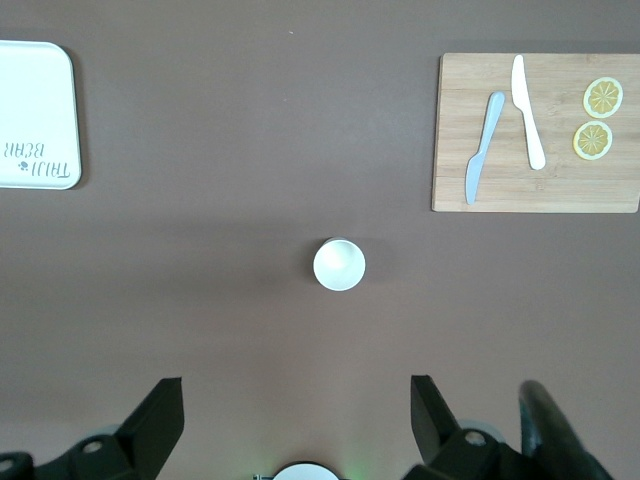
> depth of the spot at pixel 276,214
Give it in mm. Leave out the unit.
638
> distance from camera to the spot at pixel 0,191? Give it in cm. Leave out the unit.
63.3
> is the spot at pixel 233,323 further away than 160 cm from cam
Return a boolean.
false
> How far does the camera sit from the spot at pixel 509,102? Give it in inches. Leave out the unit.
23.4
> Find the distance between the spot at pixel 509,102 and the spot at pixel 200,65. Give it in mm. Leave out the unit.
481
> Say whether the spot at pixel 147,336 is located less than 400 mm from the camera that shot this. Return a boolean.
false
